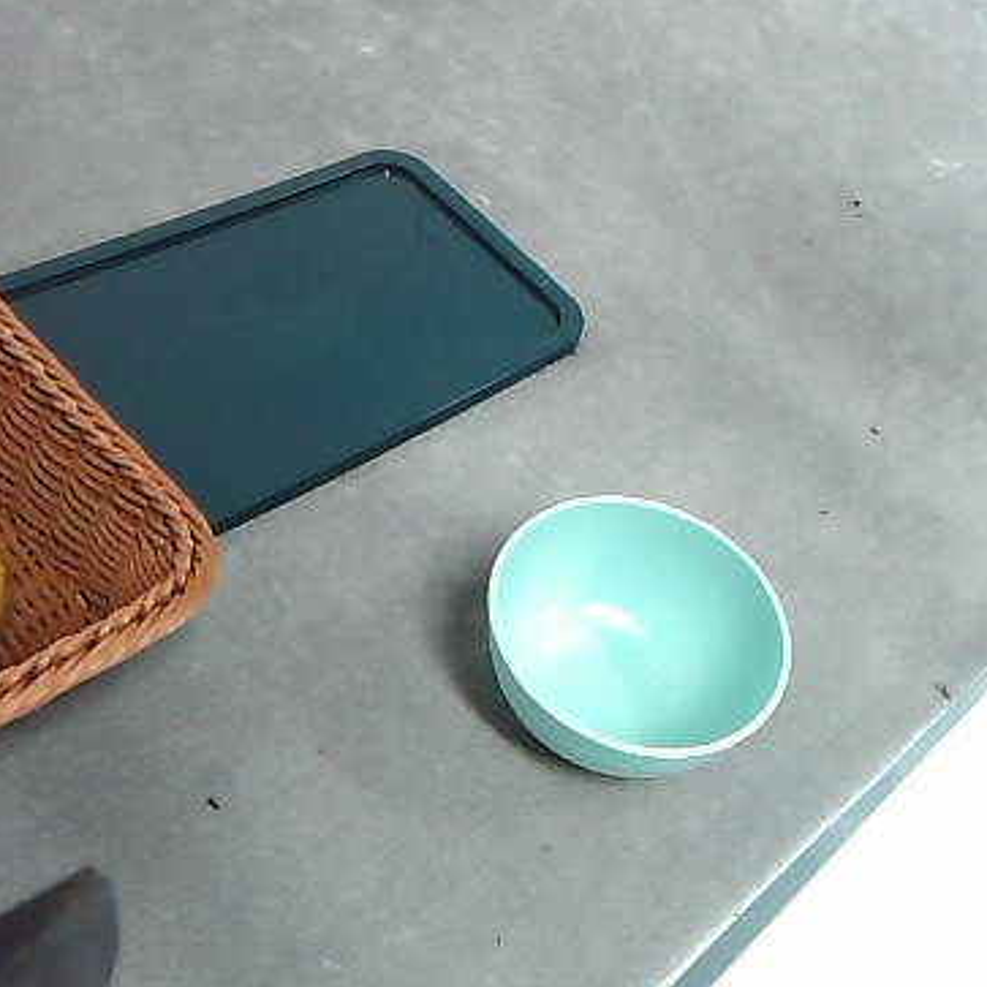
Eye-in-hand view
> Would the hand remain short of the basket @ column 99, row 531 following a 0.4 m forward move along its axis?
nope
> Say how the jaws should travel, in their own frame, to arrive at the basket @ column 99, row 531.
left 0.175 m, down 0.063 m, forward 0.325 m
